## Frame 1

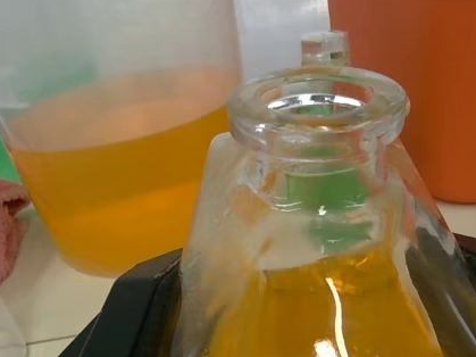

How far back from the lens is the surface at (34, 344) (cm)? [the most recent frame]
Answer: 26.8 cm from the camera.
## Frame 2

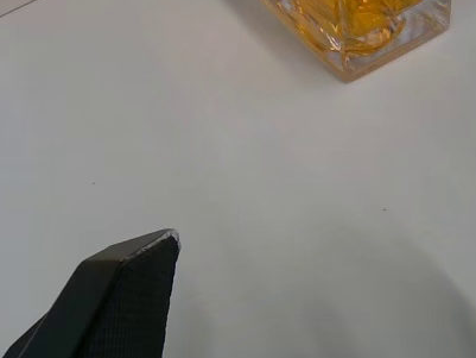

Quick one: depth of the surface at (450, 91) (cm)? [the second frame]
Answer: The depth is 17.2 cm.
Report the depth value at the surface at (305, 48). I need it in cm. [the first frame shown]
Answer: 28.3 cm from the camera.
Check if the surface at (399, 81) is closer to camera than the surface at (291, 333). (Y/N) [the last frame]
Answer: N
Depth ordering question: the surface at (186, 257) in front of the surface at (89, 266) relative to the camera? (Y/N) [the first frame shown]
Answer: Y
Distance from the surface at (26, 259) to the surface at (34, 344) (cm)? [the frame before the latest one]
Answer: About 9.9 cm.
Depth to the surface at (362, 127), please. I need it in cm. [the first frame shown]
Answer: 7.3 cm, roughly.
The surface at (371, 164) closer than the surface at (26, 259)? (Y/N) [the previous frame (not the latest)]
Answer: Y
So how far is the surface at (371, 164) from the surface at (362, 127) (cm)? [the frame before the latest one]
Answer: 0.7 cm
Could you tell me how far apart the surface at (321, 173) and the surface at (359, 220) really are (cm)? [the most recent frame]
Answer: About 2.5 cm, straight-line.
